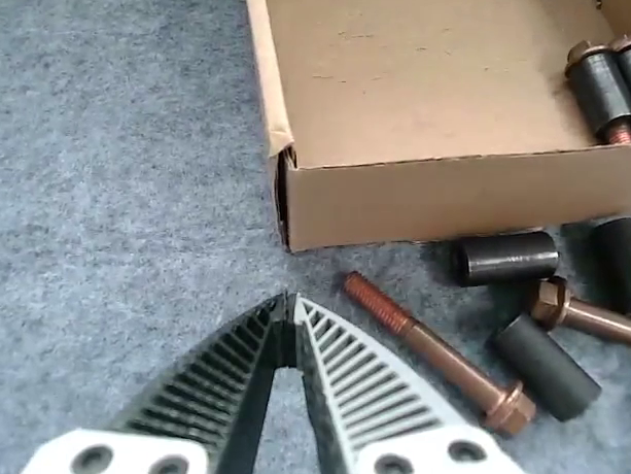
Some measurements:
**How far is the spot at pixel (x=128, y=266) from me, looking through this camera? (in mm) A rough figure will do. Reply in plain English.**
177 millimeters from the camera.

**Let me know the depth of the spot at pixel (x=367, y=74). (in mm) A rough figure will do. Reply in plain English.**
Maybe 215 millimeters.

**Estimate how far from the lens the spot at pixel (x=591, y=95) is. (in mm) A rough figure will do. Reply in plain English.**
It's 198 millimeters away.

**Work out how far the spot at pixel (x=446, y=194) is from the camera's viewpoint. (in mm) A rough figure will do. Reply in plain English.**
Its depth is about 147 millimeters.

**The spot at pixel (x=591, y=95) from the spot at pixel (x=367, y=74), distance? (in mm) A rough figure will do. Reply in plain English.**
Roughly 95 millimeters.

